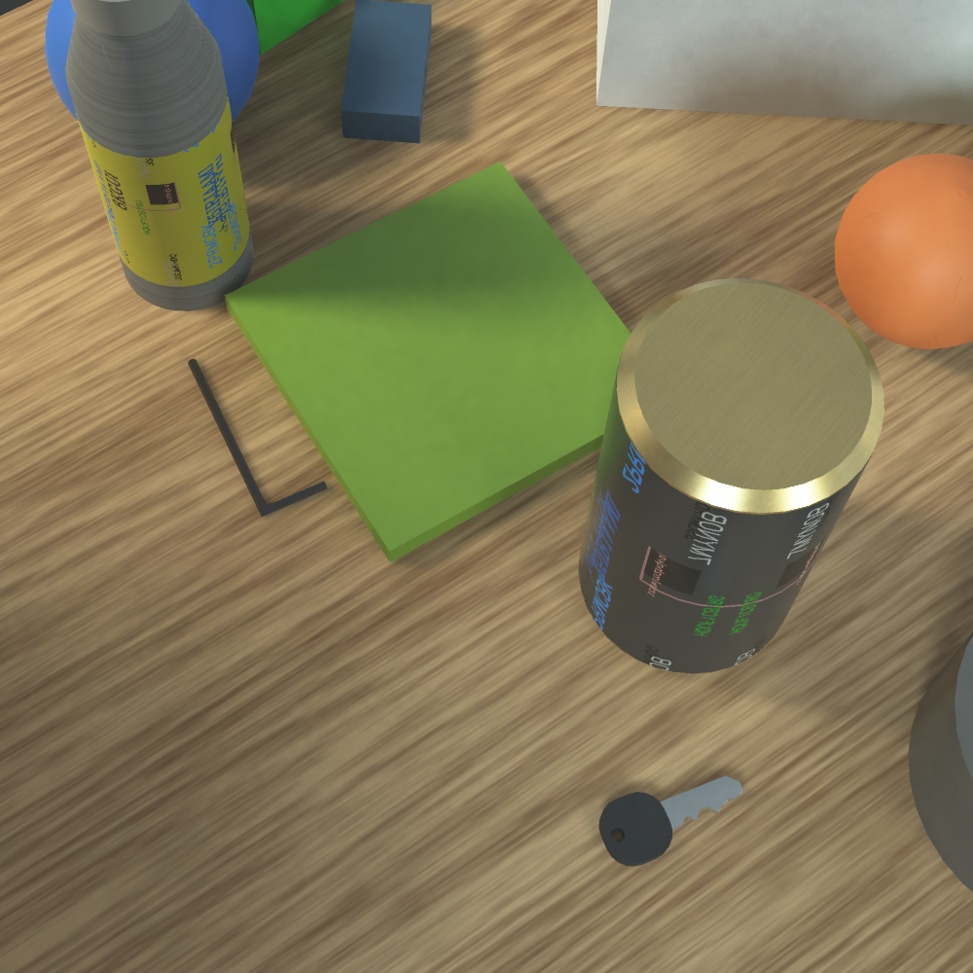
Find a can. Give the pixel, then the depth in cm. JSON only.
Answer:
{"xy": [723, 470], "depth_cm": 38.9}

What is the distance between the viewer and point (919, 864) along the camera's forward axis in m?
0.473

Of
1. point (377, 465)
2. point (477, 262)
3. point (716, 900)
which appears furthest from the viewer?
point (477, 262)

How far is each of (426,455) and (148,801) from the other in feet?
0.441

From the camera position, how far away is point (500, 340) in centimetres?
53.5

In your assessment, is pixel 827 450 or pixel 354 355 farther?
pixel 354 355

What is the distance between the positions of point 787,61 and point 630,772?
25.1 centimetres

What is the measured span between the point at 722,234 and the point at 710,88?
54 mm

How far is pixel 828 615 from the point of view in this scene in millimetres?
506

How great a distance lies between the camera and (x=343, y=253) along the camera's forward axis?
0.548 metres

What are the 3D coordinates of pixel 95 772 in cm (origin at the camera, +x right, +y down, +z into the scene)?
(-11.3, 8.3, 47.7)

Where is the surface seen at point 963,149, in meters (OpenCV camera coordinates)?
(0.170, -0.120, 0.586)

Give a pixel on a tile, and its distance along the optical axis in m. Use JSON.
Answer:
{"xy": [439, 356], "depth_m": 0.532}

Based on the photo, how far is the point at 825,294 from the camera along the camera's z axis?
557 mm

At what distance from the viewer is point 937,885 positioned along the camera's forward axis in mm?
470

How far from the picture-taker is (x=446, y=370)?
1.737 feet

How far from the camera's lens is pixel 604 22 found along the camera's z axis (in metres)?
0.565

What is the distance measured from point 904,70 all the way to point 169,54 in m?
0.259

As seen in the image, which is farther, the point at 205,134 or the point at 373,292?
the point at 373,292
